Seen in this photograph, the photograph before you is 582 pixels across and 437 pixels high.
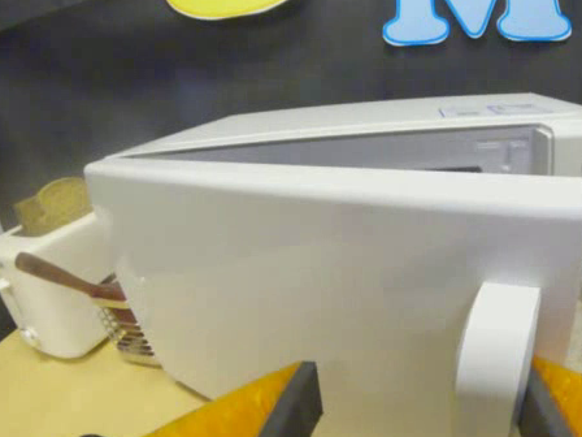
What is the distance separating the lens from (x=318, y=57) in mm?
672

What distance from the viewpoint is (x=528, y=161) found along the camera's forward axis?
0.240 m

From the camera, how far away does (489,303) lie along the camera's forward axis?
4.84 inches

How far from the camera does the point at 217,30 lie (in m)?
0.678

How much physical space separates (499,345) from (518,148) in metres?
0.185

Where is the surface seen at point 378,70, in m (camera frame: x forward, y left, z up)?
(0.664, -0.143, 0.289)

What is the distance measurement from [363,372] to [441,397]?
0.134ft

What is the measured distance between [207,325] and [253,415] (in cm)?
16.1

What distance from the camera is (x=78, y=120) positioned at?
75.5 centimetres

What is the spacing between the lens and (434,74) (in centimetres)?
64.8

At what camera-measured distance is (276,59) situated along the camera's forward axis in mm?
682

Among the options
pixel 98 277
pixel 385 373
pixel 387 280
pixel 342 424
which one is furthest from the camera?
pixel 98 277

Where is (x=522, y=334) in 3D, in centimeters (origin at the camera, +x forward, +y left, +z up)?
(10.8, -6.8, -4.3)

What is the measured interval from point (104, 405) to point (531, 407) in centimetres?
45.8

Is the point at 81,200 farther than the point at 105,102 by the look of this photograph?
No

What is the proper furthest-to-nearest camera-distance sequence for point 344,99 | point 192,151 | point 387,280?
point 344,99, point 192,151, point 387,280

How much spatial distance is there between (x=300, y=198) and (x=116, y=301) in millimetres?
367

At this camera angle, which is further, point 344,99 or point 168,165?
point 344,99

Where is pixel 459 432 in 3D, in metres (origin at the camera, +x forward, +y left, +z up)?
(0.126, -0.055, -0.092)

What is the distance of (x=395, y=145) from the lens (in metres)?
0.264

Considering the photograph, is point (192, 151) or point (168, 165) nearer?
point (168, 165)

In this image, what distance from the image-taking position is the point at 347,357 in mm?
194

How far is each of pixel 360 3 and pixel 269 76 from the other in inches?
8.60
